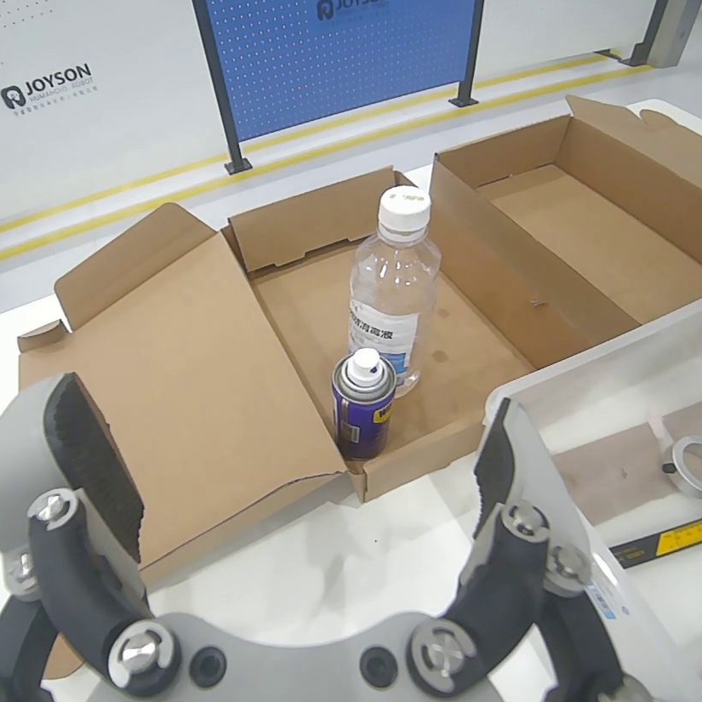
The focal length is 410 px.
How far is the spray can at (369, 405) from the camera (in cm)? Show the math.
True size ≈ 4.0 cm
Opposite edges: (333, 405), (391, 405)
Apparent size = 391 − 333 = 58 px
Depth = focal length × true size / apparent size = 410 × 4.0 / 58 = 28.3 cm
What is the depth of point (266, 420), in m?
0.31
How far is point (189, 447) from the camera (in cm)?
32.4
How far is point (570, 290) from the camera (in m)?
0.36
